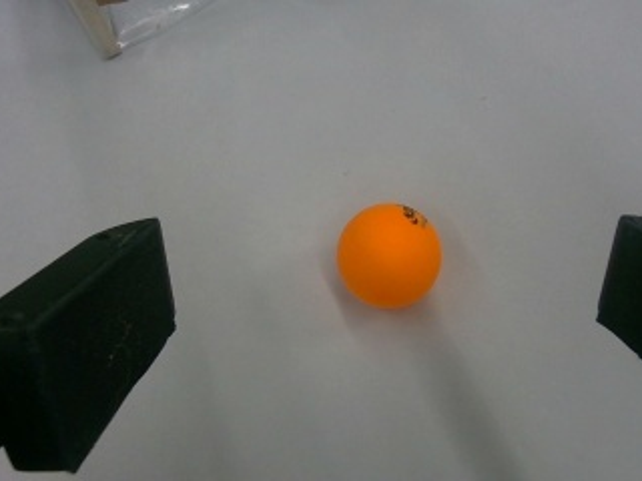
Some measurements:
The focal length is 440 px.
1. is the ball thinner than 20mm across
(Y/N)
N.
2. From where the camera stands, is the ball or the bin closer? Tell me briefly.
Closer: the ball
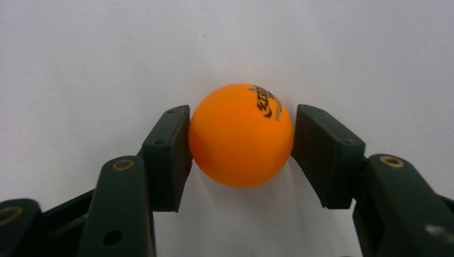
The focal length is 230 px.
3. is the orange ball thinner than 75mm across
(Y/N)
Y.
